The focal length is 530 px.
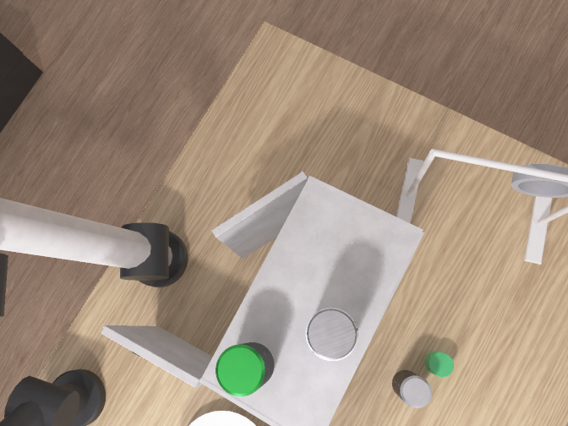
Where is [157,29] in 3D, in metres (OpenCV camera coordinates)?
(-0.509, -0.741, 2.096)

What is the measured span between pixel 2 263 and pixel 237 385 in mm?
463

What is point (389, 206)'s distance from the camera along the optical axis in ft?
3.66

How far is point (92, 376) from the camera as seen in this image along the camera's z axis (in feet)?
3.50

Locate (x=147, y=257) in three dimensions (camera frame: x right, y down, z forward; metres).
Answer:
(-0.260, 0.084, 0.990)

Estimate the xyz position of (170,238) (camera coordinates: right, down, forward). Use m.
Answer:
(-0.242, 0.055, 1.107)

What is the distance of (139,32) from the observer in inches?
82.69

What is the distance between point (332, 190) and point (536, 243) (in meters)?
0.48

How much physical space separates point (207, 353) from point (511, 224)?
2.201ft

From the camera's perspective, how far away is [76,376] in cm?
106.2

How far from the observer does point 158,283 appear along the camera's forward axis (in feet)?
3.57

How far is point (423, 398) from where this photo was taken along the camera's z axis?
90.6 cm

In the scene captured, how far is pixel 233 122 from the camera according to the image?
1.19 metres

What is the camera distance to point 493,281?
106.7 cm

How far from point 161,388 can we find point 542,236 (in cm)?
82.4

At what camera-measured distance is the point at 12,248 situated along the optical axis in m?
0.73
